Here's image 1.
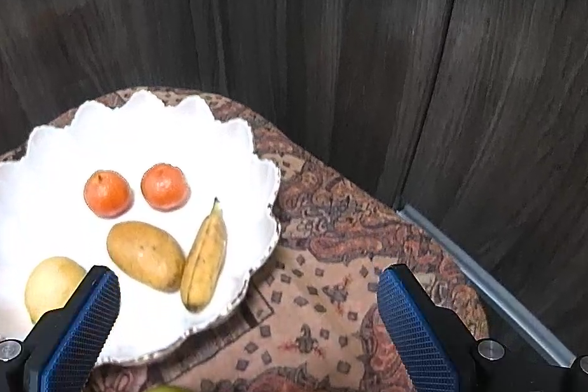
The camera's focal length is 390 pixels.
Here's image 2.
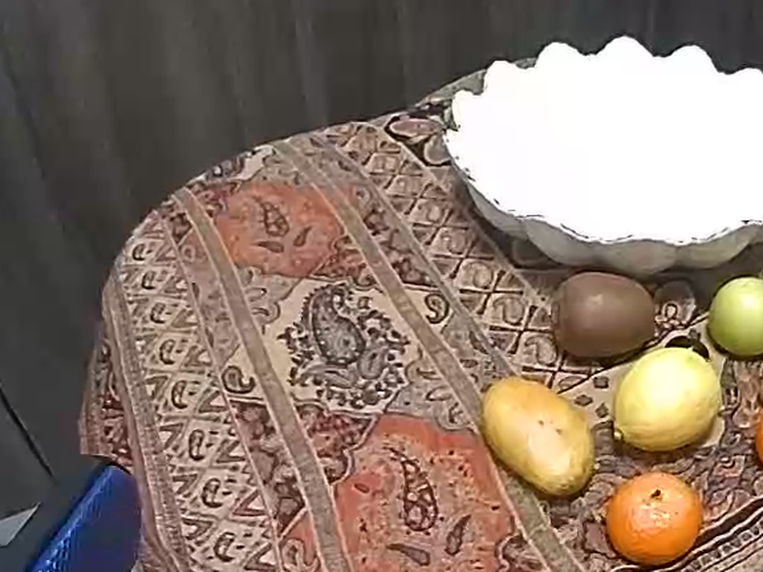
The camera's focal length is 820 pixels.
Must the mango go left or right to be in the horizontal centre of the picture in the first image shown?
right
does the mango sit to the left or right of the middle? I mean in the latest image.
right
